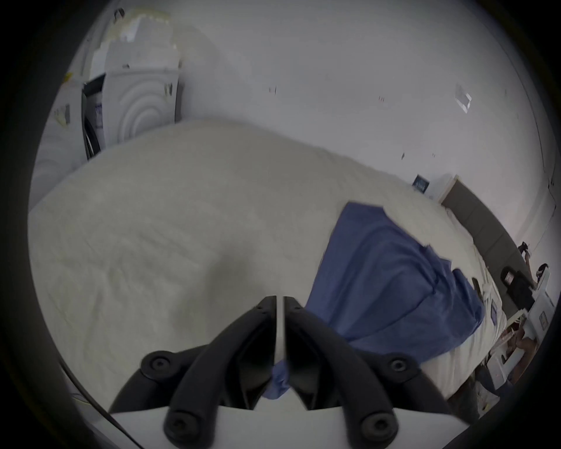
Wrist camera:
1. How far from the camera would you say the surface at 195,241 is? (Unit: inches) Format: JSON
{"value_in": 8.6}
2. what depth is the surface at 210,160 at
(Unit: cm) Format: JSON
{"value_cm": 39.5}
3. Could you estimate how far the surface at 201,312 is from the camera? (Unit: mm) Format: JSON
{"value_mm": 154}
